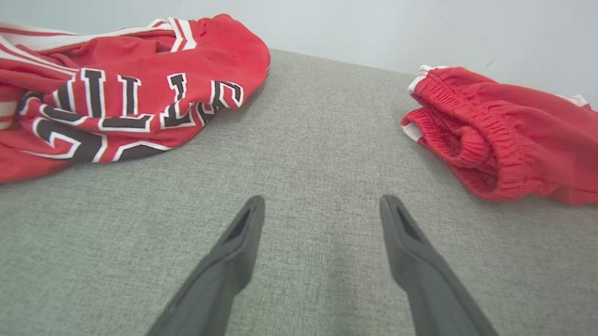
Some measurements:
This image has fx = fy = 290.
How far does the camera sit from the surface at <495, 295>, in mm? No need to be exact. Answer in a sentence. The depth is 135 millimeters.
Depth difference? the surface at <239, 172> vs. the surface at <293, 275>. (Unit: mm) No need to be exact. Tell me briefly. Around 48 millimeters deeper.
I'm trying to figure out if the surface at <482, 278> or the surface at <53, 16> is closer to the camera. Which? Answer in a sentence. The surface at <482, 278> is nearer.
Does the surface at <549, 174> lie beyond 70 millimeters of the camera? yes
depth from camera for the surface at <538, 164>
(Unit: mm) No need to be exact. Tell me briefly. About 156 millimeters from the camera.
